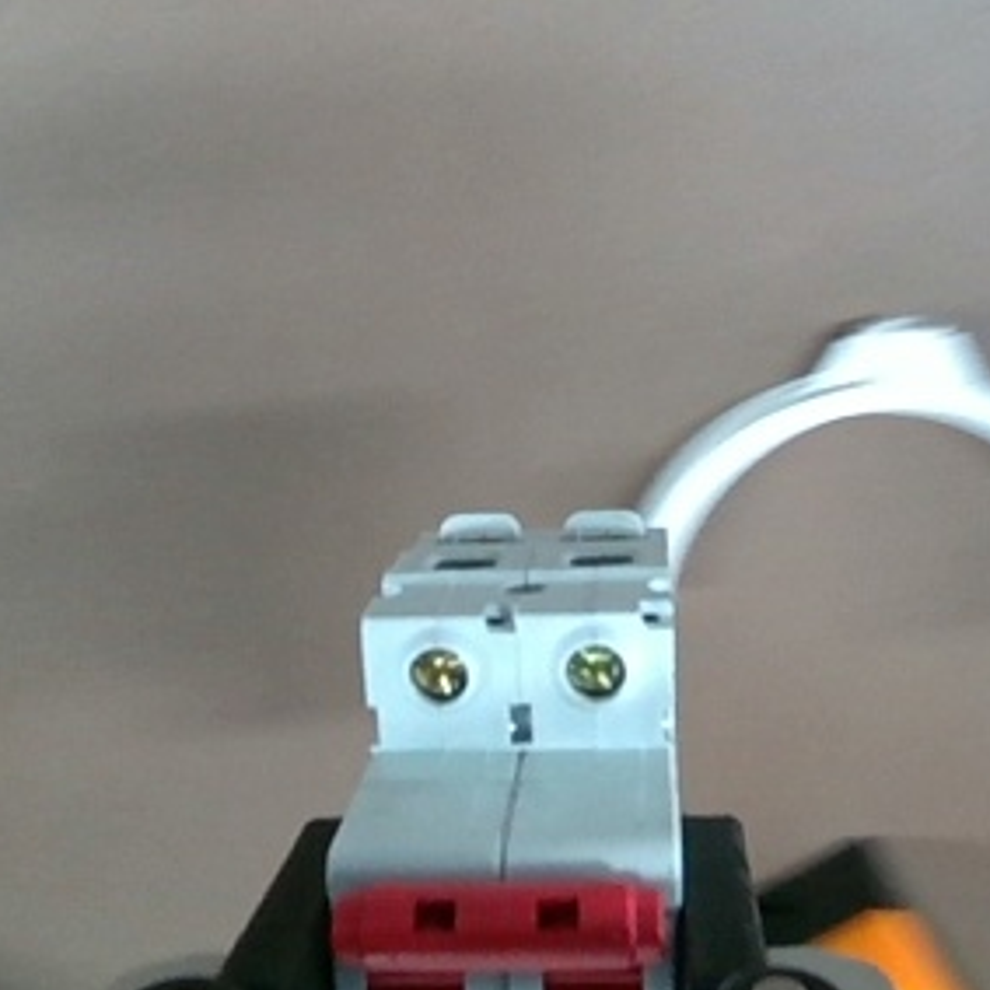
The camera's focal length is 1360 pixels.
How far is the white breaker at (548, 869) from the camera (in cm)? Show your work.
Actual size ≈ 3.6 cm
Opposite edges: (330, 873), (679, 867)
Size in the image = √((679 - 330)² + (873 - 867)²) = 349 px
Depth = focal length × actual size / size in the image = 1360 × 3.6 / 349 = 14.0 cm
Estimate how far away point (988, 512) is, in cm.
33.5
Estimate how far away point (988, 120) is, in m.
0.309
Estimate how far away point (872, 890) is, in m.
0.345
